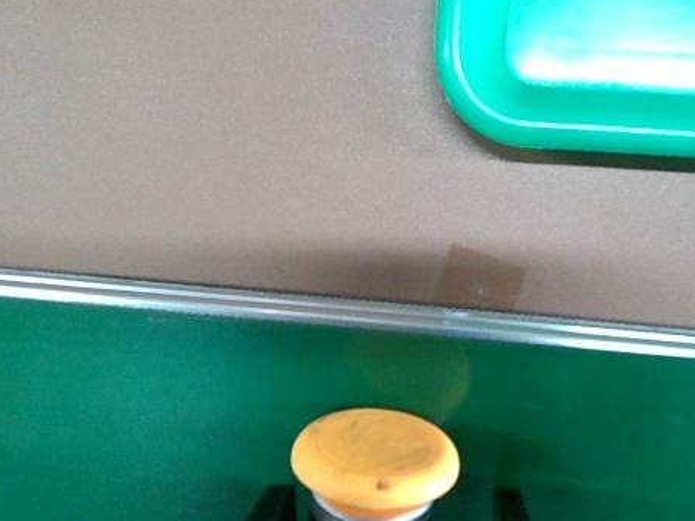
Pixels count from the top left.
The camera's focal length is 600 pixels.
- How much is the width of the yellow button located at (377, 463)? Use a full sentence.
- The yellow button located at (377, 463) has a width of 3.8 cm.
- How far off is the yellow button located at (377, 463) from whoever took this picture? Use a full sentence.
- The camera is separated from the yellow button located at (377, 463) by 13.2 cm.
